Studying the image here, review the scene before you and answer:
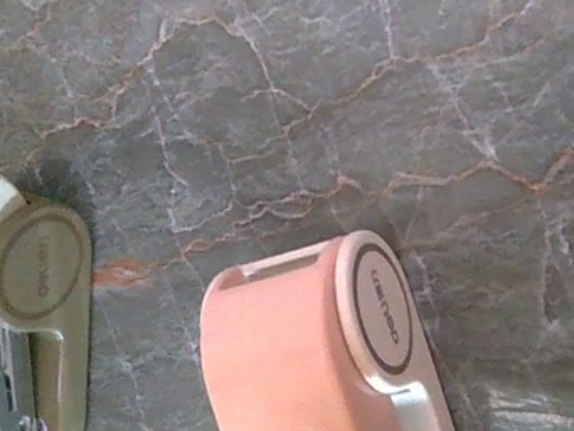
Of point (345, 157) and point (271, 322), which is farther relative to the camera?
point (345, 157)

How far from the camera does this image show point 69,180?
0.14 metres

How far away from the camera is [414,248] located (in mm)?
112

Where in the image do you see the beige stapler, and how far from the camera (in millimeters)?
(10, 335), 135 millimeters

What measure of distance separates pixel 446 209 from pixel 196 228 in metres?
0.05

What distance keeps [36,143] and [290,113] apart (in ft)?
0.20

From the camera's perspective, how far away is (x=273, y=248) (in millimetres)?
125

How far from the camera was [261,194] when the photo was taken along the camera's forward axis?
4.88 inches

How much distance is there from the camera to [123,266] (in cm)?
14.2

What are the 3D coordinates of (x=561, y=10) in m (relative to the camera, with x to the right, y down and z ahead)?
(0.041, -0.031, 0.095)

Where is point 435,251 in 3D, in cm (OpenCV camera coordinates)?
(2.6, 0.6, 11.1)

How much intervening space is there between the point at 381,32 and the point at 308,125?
2.0 cm

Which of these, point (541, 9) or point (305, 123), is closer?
point (541, 9)

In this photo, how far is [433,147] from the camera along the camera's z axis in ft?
0.35

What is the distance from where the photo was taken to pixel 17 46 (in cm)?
14.3

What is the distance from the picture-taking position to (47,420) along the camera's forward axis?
0.15 metres

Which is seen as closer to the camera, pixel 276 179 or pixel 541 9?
pixel 541 9

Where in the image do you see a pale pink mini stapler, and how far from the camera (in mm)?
(313, 369), 88 mm
